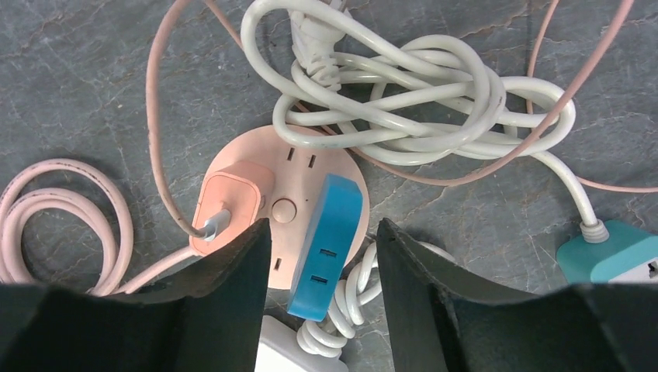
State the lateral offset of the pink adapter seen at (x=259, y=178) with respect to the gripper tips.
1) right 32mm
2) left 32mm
2)
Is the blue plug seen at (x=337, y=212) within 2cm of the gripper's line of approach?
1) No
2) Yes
2)
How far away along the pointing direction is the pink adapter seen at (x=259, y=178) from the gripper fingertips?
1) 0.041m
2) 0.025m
2)
